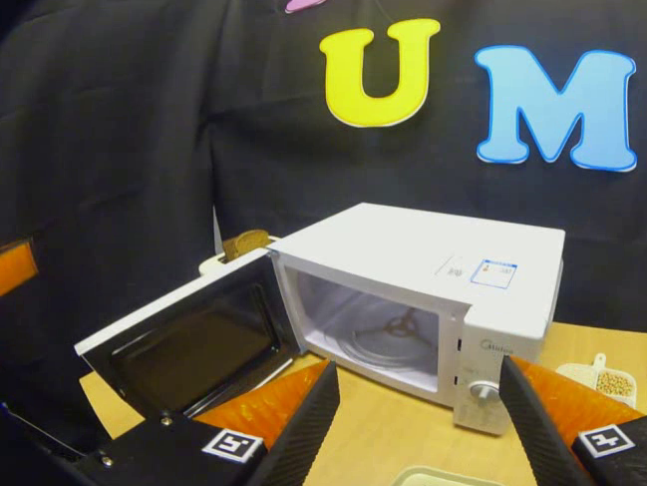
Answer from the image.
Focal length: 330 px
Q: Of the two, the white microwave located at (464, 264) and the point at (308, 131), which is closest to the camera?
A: The white microwave located at (464, 264)
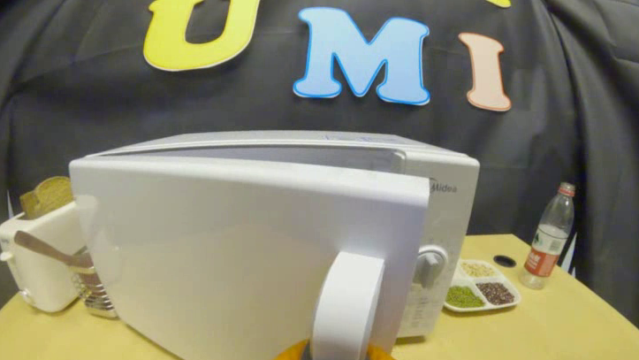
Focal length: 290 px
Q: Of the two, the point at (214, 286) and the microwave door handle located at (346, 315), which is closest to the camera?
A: The microwave door handle located at (346, 315)
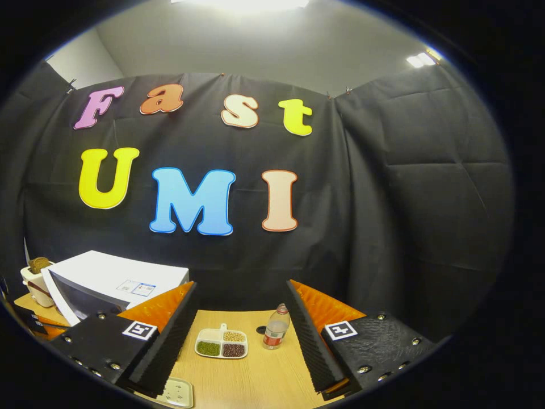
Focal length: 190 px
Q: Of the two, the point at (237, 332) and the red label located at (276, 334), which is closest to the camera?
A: The red label located at (276, 334)
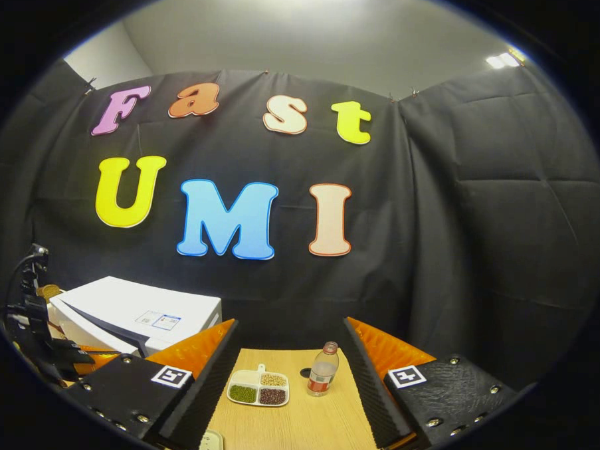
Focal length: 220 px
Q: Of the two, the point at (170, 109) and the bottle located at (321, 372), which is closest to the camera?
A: The bottle located at (321, 372)
